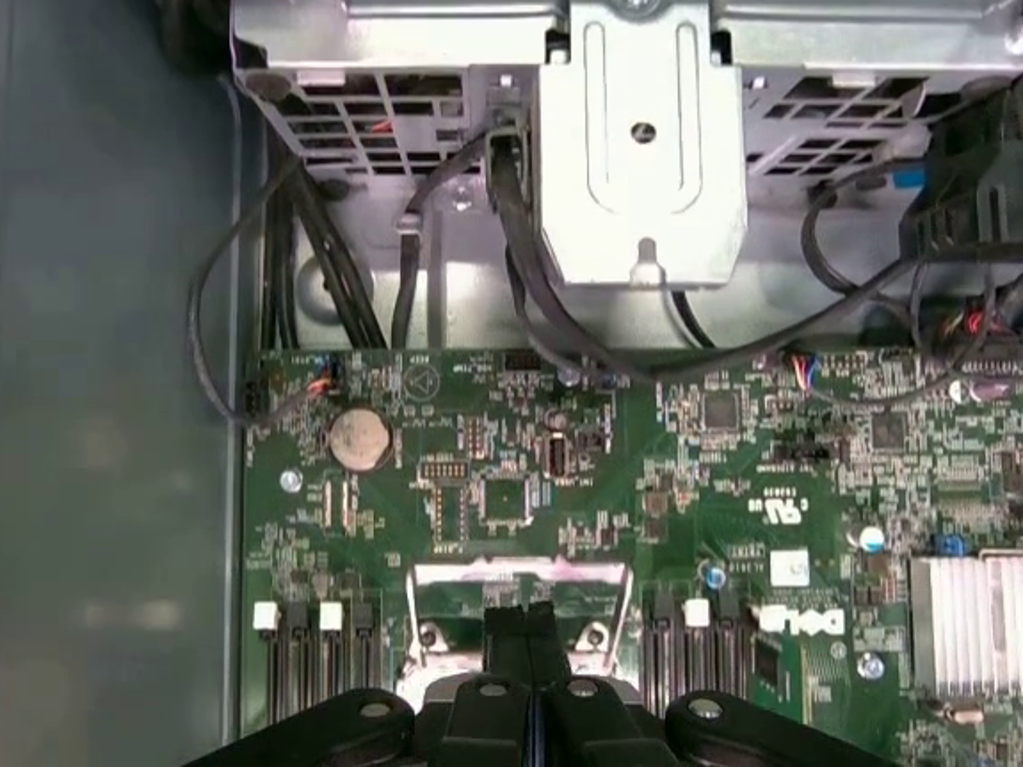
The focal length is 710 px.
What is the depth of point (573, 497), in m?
0.24
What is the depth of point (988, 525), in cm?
23.9
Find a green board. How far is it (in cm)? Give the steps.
Position in the image: (724, 492)
Edge pixels: (245, 532), (910, 564)
Size in the image = √((910 − 245)² + (564 − 532)²) = 666 px
Actual size ≈ 22.6 cm
Depth = focal length × actual size / size in the image = 710 × 22.6 / 666 = 24.1 cm
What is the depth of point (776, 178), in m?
0.26
